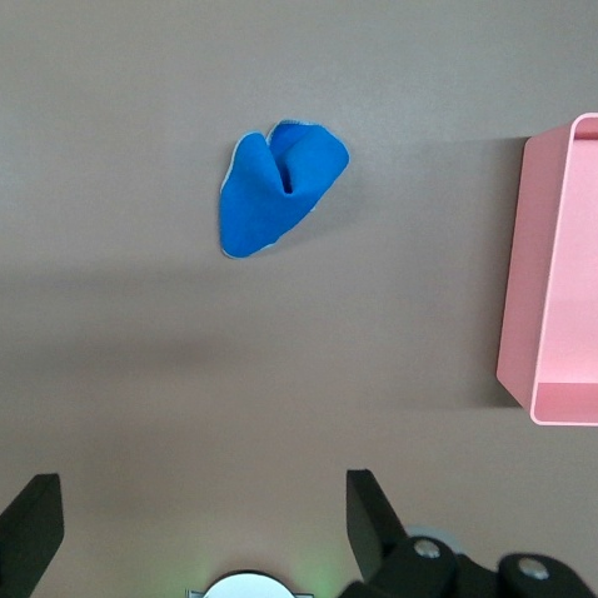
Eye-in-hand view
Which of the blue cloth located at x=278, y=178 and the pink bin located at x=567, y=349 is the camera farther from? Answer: the pink bin
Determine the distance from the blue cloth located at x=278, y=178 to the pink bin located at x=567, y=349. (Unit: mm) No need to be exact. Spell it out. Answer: four hundred thirty-one millimetres
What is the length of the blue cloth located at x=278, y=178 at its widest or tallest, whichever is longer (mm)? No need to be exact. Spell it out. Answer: one hundred seventy-eight millimetres
